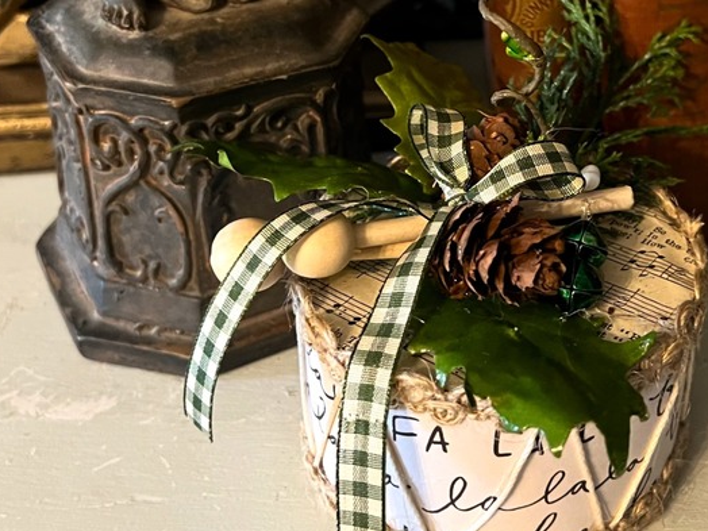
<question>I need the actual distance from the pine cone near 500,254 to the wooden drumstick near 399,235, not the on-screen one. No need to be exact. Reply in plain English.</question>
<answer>Straight line: 4 cm.</answer>
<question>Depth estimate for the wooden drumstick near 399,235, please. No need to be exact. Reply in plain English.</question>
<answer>It's about 49 cm away.</answer>
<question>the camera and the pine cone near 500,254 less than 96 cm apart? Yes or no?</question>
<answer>yes</answer>
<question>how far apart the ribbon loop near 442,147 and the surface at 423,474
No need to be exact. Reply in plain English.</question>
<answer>Straight line: 9 cm.</answer>
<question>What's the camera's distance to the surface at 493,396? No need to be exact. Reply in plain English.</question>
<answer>Roughly 45 cm from the viewpoint.</answer>
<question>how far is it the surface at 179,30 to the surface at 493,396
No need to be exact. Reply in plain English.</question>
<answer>16 cm or so.</answer>
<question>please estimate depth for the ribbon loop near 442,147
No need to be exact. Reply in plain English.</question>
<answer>Depth: 49 cm.</answer>
